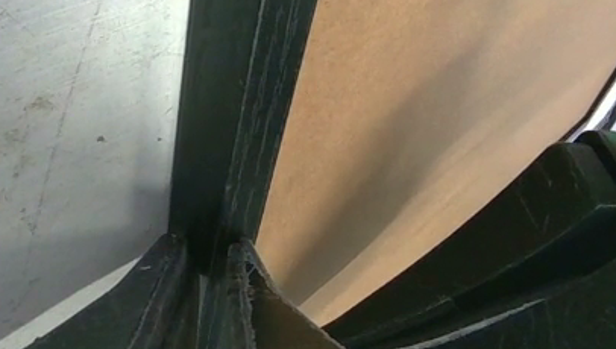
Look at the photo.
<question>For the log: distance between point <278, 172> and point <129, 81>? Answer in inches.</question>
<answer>2.5 inches.</answer>
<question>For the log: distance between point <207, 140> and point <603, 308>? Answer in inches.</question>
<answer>3.9 inches.</answer>
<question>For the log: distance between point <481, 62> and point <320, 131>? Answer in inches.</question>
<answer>3.9 inches.</answer>
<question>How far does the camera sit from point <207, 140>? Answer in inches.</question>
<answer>5.0 inches.</answer>
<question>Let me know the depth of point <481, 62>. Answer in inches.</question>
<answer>9.6 inches.</answer>
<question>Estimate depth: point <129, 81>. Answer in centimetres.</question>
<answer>10.9 centimetres.</answer>
